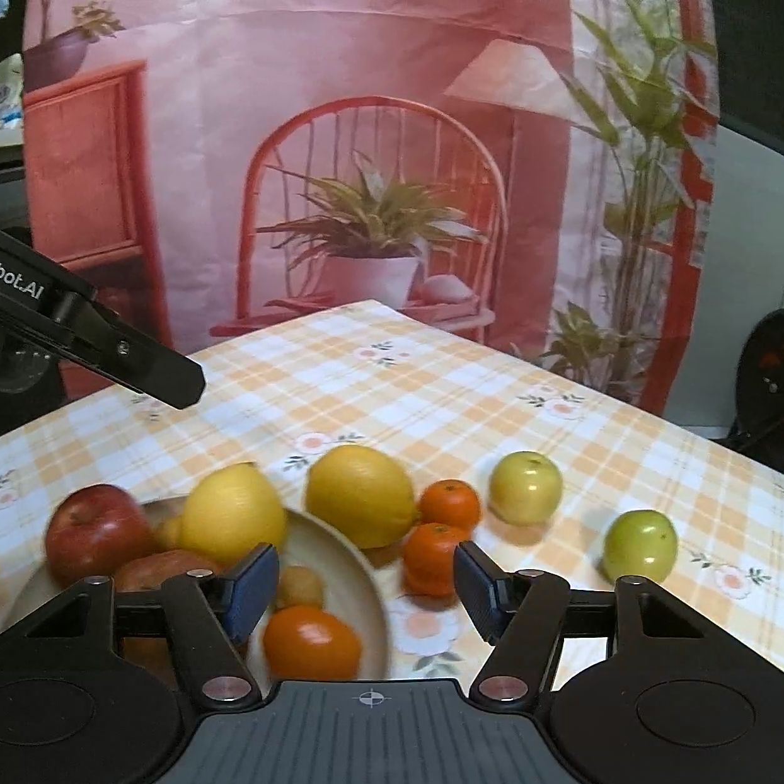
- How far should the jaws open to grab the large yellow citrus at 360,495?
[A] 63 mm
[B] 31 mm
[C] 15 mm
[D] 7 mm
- [A]
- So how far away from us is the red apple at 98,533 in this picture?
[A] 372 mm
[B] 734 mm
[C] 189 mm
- [C]
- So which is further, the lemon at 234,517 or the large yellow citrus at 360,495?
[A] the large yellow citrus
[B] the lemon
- [A]
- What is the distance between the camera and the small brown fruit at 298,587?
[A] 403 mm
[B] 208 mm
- [B]
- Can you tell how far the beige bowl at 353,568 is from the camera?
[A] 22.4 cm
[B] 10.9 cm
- [A]
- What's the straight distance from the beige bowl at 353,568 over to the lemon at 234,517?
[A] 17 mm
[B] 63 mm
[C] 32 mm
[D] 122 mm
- [B]
